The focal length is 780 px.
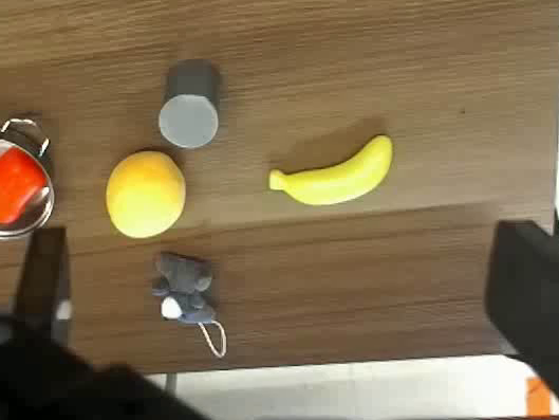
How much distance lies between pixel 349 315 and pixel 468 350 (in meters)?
0.113

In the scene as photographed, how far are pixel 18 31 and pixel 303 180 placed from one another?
249 millimetres

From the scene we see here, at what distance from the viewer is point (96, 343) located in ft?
2.446

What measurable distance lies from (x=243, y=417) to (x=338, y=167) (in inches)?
46.37

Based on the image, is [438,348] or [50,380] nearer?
[50,380]

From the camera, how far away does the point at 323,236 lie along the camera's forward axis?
0.677 m

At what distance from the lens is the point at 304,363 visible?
0.757m

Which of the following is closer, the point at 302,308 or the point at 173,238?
the point at 173,238

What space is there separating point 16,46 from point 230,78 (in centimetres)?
16.9

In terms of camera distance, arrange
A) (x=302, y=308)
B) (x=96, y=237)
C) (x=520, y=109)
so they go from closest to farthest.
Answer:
(x=520, y=109)
(x=96, y=237)
(x=302, y=308)

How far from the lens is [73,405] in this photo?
0.089 m

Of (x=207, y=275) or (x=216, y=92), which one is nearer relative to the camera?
(x=216, y=92)

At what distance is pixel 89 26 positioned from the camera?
568 millimetres

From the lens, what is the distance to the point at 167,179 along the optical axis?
0.580m

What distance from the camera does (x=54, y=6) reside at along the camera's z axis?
0.557 meters

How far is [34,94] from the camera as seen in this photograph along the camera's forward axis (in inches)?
23.54

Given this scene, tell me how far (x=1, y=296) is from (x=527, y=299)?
639 millimetres

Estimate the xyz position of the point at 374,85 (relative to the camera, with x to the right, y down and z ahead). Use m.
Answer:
(0.070, -0.094, 0.601)

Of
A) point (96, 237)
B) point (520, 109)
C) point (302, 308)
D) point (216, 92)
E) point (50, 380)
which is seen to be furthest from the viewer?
point (302, 308)

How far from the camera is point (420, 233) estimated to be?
2.220 ft

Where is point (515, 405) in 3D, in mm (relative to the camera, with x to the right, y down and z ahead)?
(458, 388, 1673)

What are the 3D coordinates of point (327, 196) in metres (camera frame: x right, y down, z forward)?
(0.035, -0.011, 0.616)

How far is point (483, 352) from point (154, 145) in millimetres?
357
